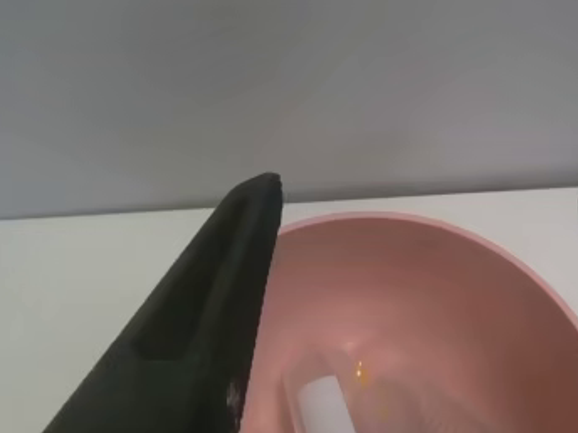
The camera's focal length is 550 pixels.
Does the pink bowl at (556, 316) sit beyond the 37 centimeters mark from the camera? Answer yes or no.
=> no
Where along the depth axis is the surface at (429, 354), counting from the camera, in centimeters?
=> 21.5 centimeters from the camera.
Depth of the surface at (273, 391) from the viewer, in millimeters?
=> Close to 217 millimeters.
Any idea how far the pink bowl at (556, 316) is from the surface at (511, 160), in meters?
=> My estimate is 0.127 meters.
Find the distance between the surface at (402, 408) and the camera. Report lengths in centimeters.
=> Around 21.4 centimeters.
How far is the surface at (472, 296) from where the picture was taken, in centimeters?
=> The depth is 19.5 centimeters.
